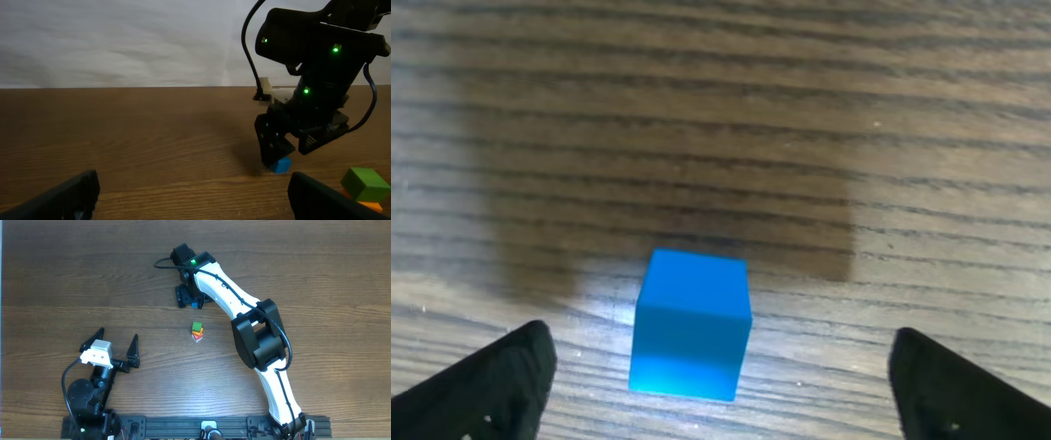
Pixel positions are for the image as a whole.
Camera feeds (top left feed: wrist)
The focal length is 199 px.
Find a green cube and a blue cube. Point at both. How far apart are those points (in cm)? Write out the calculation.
Green cube: at (366, 182), depth: about 22.2 cm
Blue cube: at (281, 164), depth: about 34.0 cm
Offset across the image: about 4.5 cm
Depth offset = 34.0 - 22.2 = 11.8 cm
Total distance = sqrt(offset across the image^2 + depth offset^2) = sqrt(4.5^2 + 11.8^2) = 12.6 cm
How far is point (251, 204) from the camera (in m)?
0.29
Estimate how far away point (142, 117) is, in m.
0.47
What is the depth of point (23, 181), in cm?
29.4
